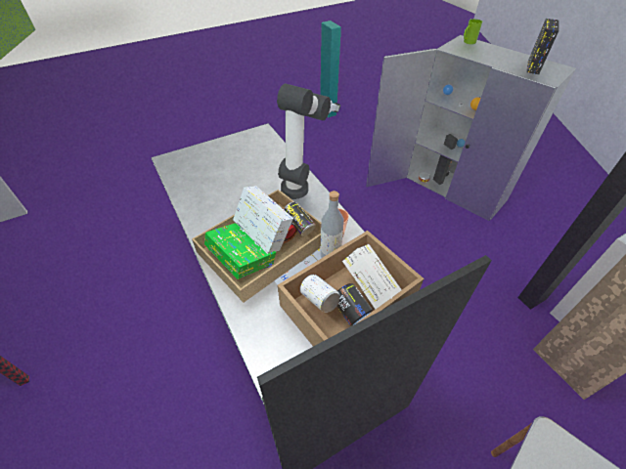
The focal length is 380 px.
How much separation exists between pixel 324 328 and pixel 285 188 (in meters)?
0.66

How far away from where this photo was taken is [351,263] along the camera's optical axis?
3.957 ft

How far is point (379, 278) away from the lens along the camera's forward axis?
115.6cm

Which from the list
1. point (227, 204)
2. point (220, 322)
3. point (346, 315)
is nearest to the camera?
point (346, 315)

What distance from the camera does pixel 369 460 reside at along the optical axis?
63.80 inches

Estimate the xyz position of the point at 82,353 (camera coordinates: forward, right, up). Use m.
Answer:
(1.943, -1.186, -0.612)

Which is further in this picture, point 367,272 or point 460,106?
point 460,106

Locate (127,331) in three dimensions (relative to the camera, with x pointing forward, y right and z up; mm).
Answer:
(2025, -995, -522)

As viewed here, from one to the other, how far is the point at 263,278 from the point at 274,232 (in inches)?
6.38

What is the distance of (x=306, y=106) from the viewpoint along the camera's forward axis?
1.35 m

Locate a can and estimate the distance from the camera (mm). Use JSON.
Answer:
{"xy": [320, 293], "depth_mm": 1111}

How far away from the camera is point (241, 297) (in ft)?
4.10

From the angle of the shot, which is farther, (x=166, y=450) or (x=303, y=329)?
(x=166, y=450)

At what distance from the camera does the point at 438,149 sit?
102.12 inches

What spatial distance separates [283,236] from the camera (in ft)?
4.33

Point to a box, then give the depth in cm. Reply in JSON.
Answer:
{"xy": [372, 276], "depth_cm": 116.6}

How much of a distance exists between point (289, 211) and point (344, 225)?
21.2 cm

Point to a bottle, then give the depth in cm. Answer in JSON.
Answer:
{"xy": [332, 227], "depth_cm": 123.9}

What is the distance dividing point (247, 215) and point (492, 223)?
1900 millimetres

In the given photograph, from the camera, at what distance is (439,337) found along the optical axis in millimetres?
1201
